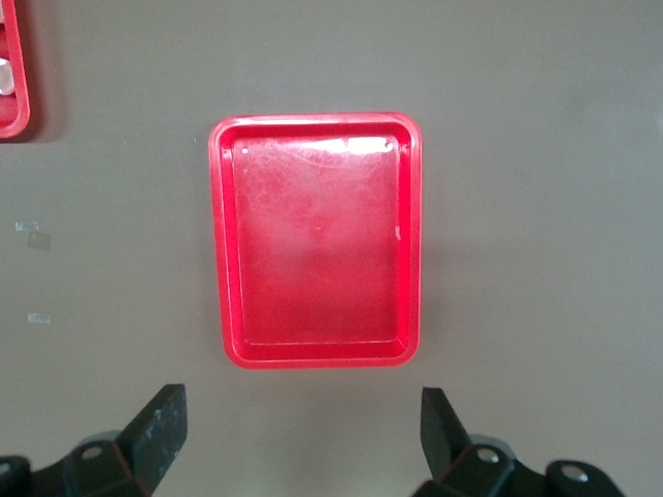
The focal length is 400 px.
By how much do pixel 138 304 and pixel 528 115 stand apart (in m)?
0.587

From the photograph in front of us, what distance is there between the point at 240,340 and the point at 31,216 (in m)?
0.331

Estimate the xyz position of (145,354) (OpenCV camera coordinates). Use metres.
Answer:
(-0.272, 0.151, 0.576)

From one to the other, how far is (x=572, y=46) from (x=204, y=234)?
0.533 meters

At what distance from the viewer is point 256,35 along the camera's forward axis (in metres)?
0.500

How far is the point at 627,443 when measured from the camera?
59.7cm

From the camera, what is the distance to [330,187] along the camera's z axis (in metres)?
0.532

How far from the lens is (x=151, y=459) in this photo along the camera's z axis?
121 mm

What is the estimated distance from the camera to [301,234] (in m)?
0.542

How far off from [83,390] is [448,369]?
1.758ft

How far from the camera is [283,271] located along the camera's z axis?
551mm

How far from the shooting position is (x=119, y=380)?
583 millimetres

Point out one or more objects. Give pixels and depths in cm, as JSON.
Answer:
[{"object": "tray", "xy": [316, 243], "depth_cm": 54.4}]

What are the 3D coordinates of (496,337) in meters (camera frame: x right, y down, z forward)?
(0.231, 0.124, 0.568)

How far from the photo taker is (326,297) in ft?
1.826

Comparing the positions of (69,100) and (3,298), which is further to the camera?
(3,298)

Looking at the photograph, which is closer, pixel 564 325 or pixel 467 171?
pixel 467 171
